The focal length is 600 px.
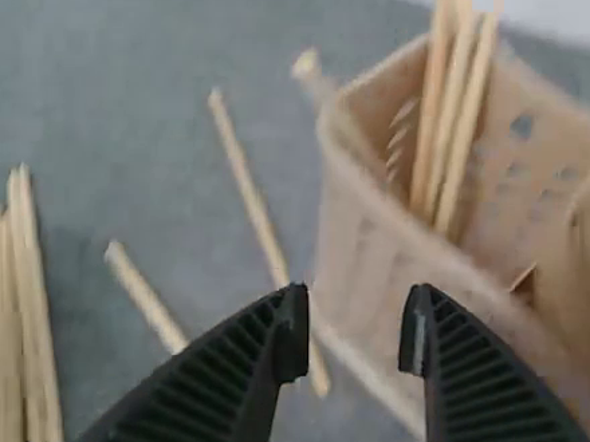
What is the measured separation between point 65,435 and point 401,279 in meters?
0.180

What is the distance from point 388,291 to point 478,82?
7.9cm

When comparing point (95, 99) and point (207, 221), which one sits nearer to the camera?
point (207, 221)

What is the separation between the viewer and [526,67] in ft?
1.303

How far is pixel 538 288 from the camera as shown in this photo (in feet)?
0.526

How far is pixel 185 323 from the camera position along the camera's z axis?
1.010 ft

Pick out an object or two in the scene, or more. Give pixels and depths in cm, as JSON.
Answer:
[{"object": "woven basket", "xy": [384, 225], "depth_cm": 17.3}]

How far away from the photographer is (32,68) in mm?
377

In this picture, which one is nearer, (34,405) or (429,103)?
(429,103)

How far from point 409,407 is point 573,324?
0.527ft

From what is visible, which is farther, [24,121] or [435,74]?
[24,121]

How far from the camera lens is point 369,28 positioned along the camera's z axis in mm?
408

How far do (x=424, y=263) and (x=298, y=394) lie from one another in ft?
0.484

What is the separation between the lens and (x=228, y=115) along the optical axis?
0.367 metres

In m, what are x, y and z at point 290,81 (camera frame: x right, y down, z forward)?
(-0.003, -0.089, 0.382)

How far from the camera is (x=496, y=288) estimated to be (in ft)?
0.489

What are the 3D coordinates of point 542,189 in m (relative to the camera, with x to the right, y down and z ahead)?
(0.092, -0.011, 0.217)

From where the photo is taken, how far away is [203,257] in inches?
12.75
